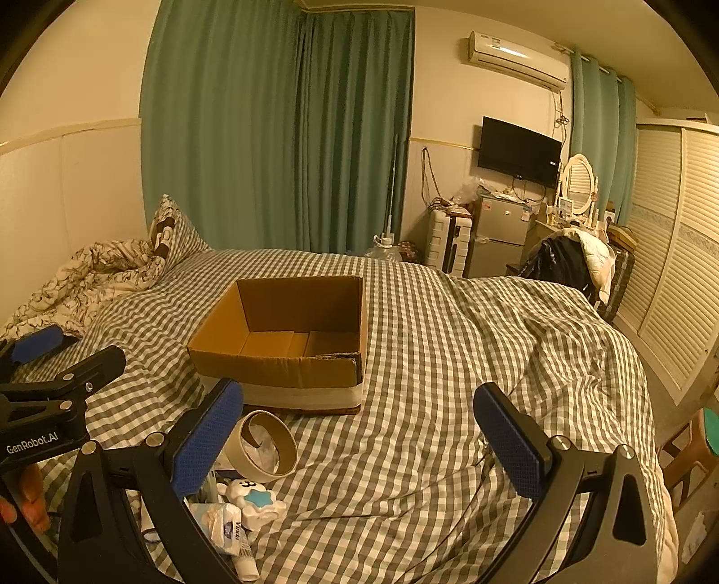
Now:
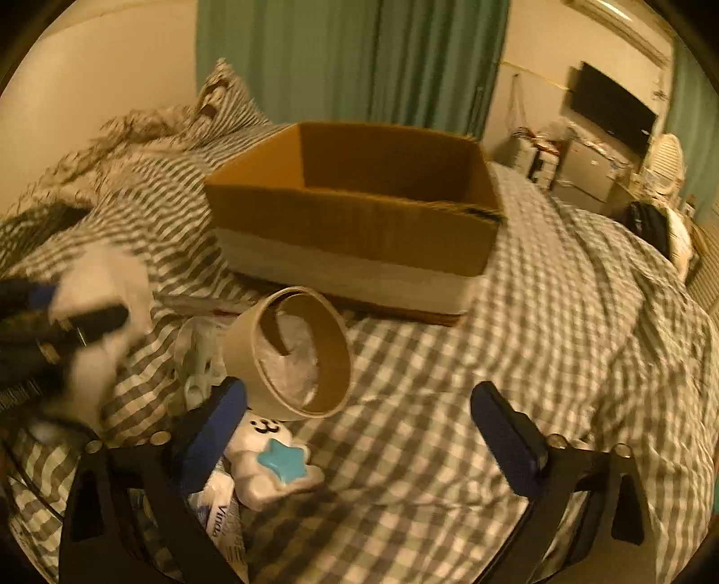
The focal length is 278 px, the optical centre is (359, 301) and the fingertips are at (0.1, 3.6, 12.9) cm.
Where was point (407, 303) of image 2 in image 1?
[321, 406]
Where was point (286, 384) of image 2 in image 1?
[262, 463]
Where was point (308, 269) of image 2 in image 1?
[260, 395]
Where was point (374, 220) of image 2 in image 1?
[289, 368]
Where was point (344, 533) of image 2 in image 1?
[307, 534]
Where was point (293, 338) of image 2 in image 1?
[260, 437]
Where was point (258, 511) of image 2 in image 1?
[258, 531]
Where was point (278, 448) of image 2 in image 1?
[254, 492]
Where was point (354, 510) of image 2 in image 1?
[311, 522]
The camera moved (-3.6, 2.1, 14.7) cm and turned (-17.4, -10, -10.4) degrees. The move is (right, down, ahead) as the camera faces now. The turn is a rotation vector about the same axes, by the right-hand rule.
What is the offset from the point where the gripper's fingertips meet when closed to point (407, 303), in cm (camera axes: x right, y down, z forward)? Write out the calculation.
Match in image 1: (321, 406)
Lens distortion: too large to triangulate
Estimated depth ≈ 20.8 cm
Right of the camera = (x - centre x) · depth / focal length = (407 - 359) · 20.8 / 278 = 3.6 cm
Down from the camera = (y - centre y) · depth / focal length = (303 - 301) · 20.8 / 278 = 0.1 cm
Offset = (right, down, depth) - fingertips = (3.6, 0.1, 20.8) - (0.1, 3.6, 12.9) = (3.5, -3.5, 7.9) cm
Would closing now pinch that exact spot? no
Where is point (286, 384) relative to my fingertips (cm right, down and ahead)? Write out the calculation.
Match in image 1: (262, 463)
Lens distortion: too large to triangulate
Estimated depth ≈ 18.1 cm
Right of the camera ≈ -5.0 cm
Down from the camera ≈ 5.7 cm
Offset = (right, down, depth) - fingertips = (-5.0, 5.7, 18.1) - (0.1, 3.6, 12.9) = (-5.1, 2.1, 5.2) cm
Would closing now pinch that exact spot? no
